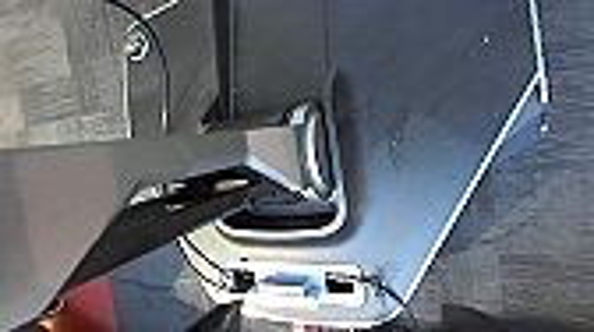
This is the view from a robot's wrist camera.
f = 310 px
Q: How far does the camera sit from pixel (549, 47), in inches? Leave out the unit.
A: 21.8
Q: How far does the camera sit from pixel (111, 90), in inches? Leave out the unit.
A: 40.1
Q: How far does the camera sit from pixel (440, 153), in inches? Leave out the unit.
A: 14.9
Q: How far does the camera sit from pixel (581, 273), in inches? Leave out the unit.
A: 22.5
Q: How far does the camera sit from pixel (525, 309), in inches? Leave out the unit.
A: 24.2
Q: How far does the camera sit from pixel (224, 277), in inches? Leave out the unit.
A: 20.3
